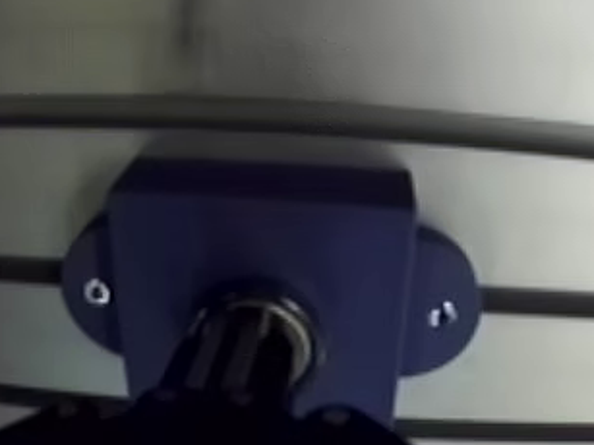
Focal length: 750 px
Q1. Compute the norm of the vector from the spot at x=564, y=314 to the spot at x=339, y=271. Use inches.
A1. 3.0

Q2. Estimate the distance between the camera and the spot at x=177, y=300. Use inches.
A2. 7.3

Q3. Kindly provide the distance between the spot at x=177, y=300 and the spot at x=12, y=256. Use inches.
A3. 2.5

